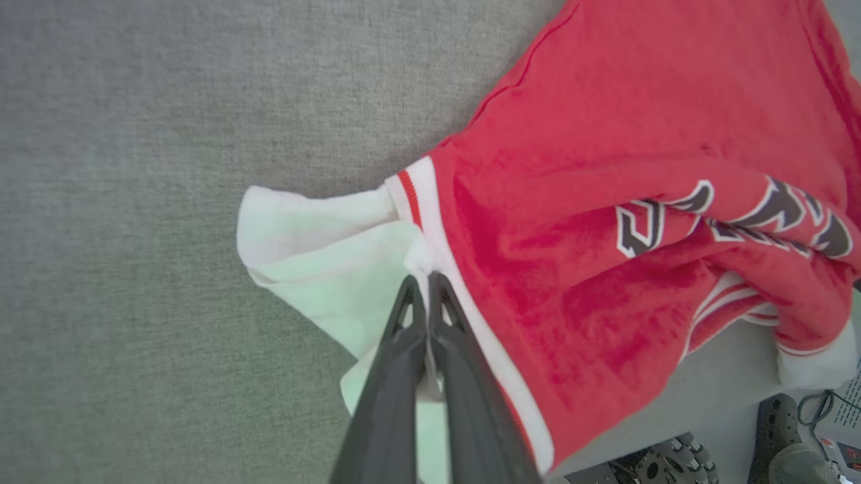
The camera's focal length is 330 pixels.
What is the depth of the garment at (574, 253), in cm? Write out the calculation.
True size ~ 15.0 cm
Edges: (518, 62), (623, 417)
Size in pixels = sqrt((623 - 518)**2 + (417 - 62)**2) = 370 px
Distance from the camera = focal length * true size / size in pixels = 330 * 15.0 / 370 = 13.4 cm
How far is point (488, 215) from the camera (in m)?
0.117
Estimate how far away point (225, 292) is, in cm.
11.3
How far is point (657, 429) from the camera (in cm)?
17.6
